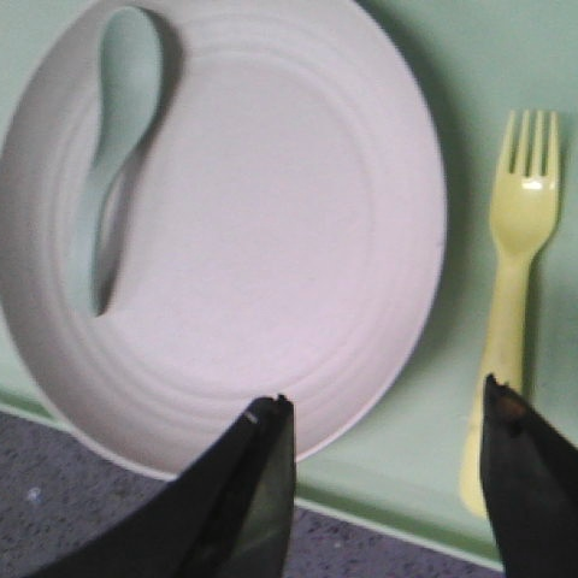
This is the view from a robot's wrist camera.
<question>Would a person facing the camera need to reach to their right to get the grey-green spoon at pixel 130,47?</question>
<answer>yes</answer>
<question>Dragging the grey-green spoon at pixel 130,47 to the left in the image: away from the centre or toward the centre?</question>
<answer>away from the centre</answer>
